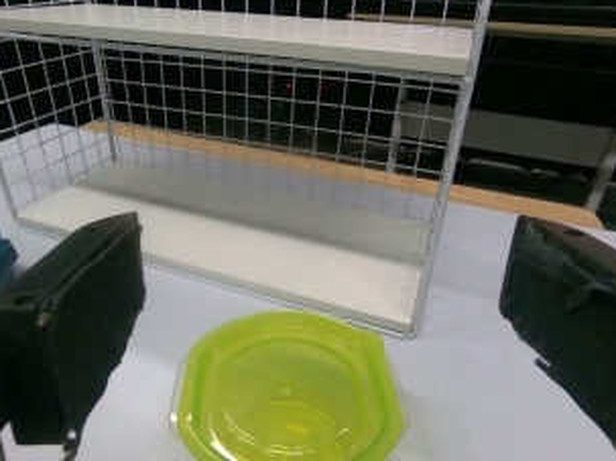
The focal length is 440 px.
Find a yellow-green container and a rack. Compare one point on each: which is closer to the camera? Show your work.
Yellow-green container: at (289, 390), depth ≈ 21.9 cm
Rack: at (255, 35), depth ≈ 27.7 cm
Comparison: 21.9 < 27.7
Closer: yellow-green container
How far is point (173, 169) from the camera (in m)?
0.549
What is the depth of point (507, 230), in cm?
46.0
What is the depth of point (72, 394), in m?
0.069
